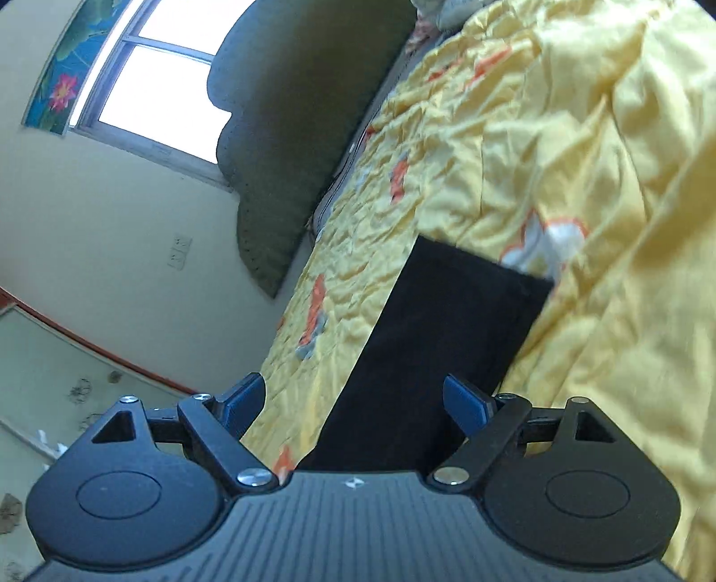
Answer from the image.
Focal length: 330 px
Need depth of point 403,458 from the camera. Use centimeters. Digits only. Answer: 18
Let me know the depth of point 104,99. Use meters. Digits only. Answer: 1.14
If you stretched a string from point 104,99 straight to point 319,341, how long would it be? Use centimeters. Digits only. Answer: 179
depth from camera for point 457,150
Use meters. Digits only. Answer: 0.25
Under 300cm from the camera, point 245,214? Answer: Yes.
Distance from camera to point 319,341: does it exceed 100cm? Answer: No.
